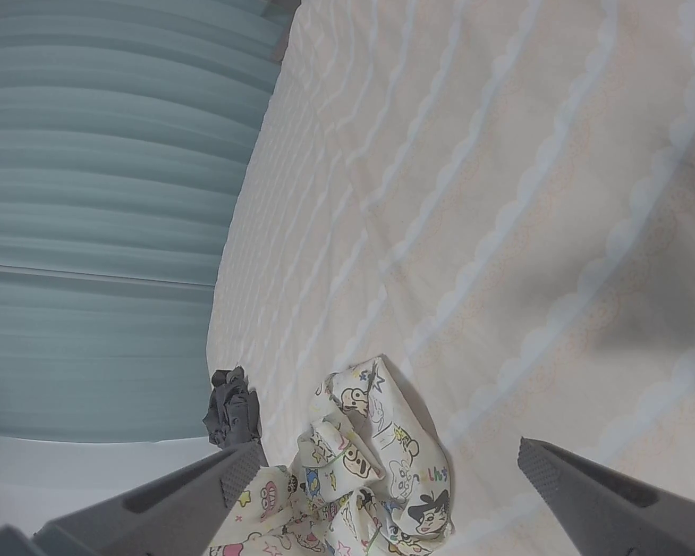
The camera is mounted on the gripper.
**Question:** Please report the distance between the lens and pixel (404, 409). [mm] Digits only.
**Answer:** 222

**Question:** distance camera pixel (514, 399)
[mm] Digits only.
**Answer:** 158

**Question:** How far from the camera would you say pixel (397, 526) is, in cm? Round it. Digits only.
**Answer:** 18

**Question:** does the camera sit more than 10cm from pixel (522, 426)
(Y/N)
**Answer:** Y

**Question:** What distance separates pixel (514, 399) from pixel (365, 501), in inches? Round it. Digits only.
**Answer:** 7

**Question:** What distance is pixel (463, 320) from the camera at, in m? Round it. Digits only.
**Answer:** 0.21

